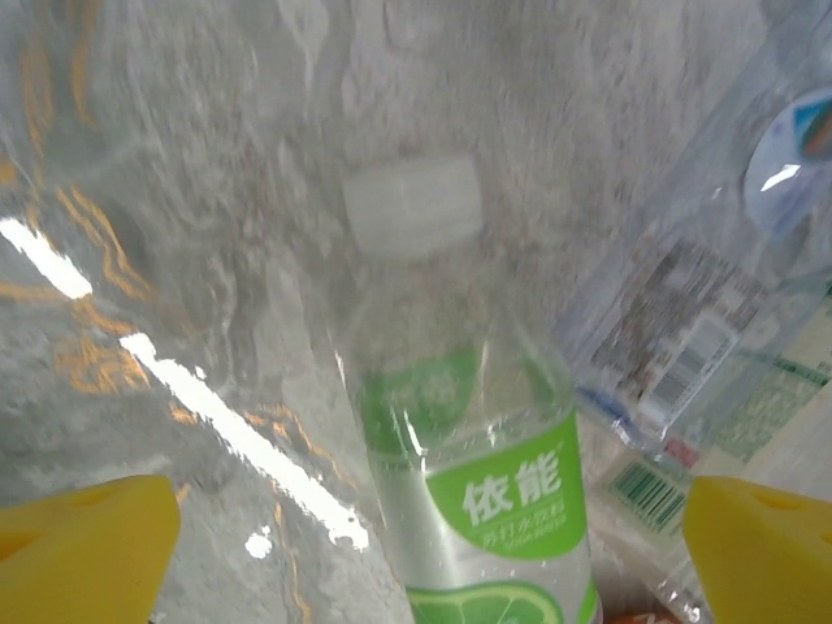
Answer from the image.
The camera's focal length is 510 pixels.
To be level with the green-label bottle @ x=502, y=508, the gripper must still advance 22 millimeters.
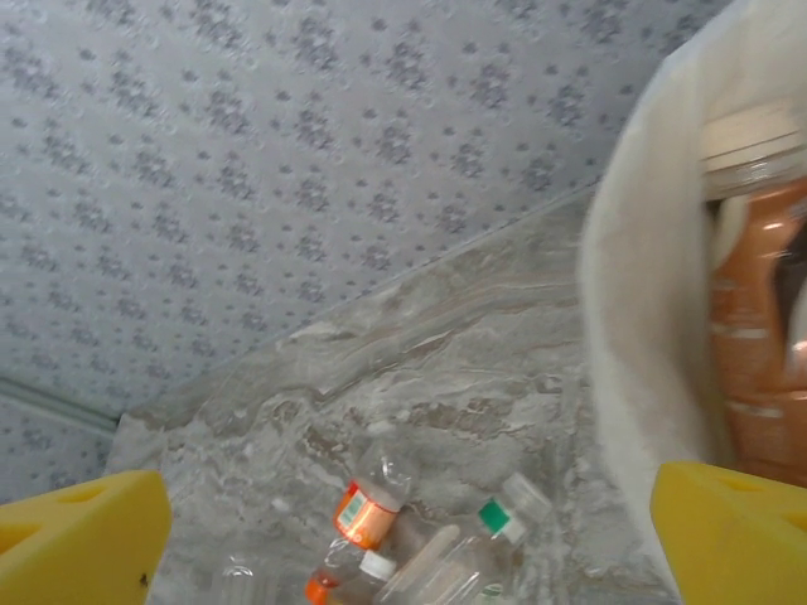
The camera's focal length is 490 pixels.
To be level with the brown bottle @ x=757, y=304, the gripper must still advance 94 millimeters.
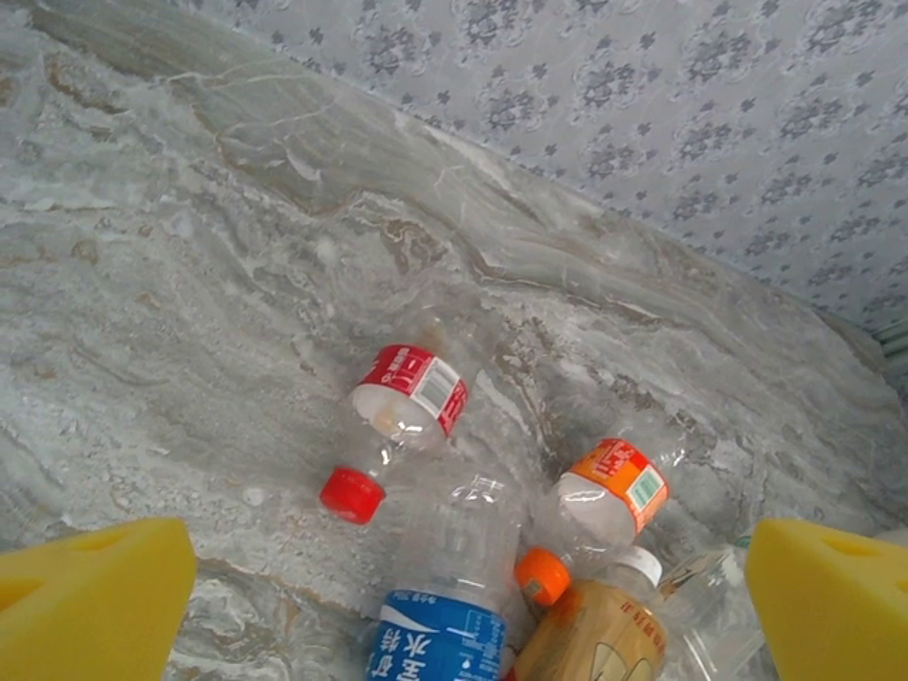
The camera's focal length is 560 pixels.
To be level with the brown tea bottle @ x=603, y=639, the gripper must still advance 131 millimeters.
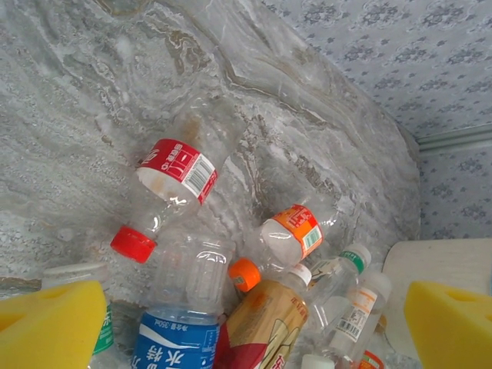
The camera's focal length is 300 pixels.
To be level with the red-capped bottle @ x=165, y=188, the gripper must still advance 142 millimeters.
